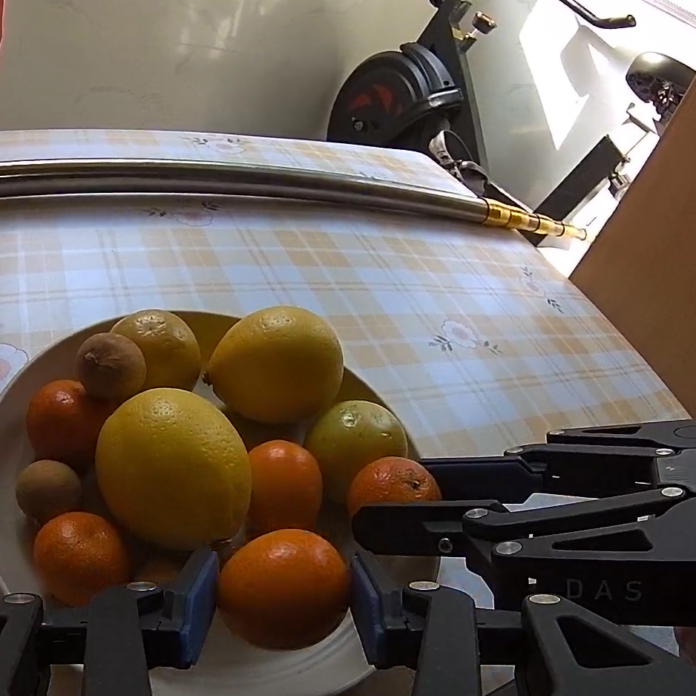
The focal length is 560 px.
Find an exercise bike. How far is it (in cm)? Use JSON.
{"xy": [409, 93], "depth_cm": 112.8}
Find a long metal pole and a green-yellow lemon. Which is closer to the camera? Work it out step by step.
Long metal pole: pixel (217, 178), depth ≈ 40.5 cm
Green-yellow lemon: pixel (354, 438), depth ≈ 23.3 cm
Compare the depths: 23.3 < 40.5
Closer to the camera: green-yellow lemon
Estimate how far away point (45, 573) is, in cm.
17.1
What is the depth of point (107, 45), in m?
1.105
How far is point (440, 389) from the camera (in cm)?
34.3
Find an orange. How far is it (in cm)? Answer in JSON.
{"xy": [283, 586], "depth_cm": 12.8}
